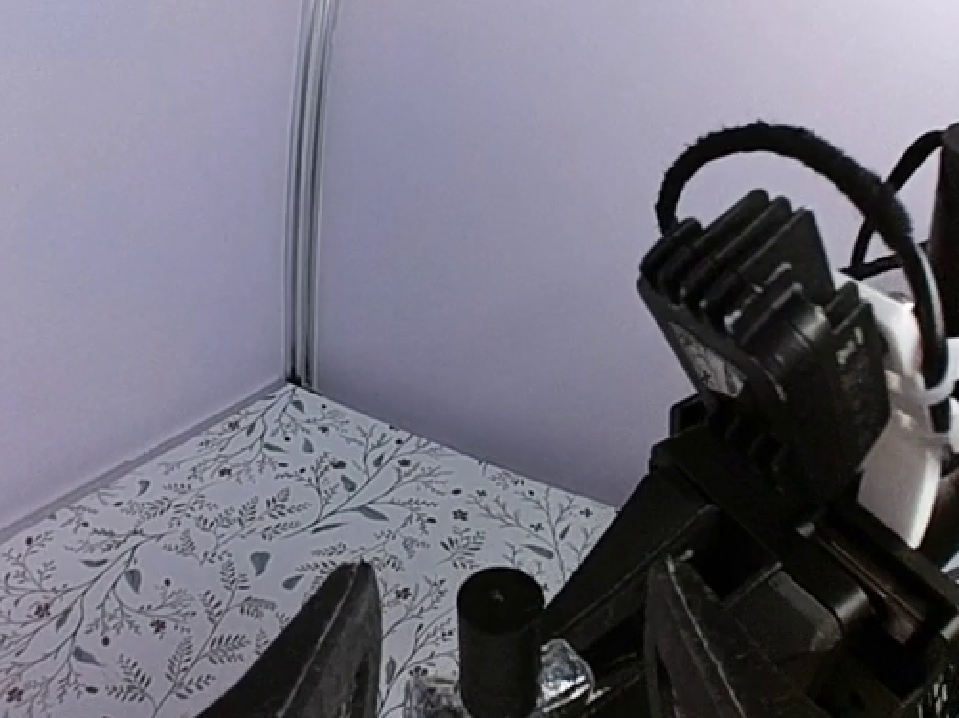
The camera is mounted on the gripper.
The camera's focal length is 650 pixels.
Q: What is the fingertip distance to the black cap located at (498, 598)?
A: 0.7 cm
